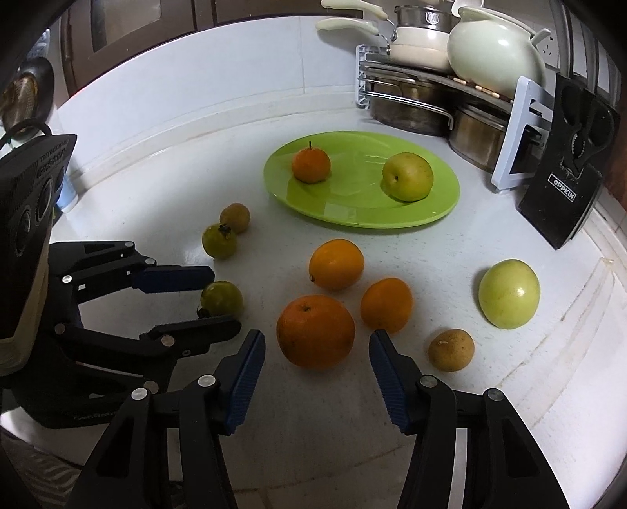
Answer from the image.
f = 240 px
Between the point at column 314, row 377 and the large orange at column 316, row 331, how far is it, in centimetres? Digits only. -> 3.8
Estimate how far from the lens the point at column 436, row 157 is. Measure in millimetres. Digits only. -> 262
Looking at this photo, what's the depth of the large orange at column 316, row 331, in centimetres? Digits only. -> 11.3
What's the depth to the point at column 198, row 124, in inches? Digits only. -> 16.0
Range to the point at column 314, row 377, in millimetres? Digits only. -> 131
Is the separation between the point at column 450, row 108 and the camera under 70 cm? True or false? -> True.
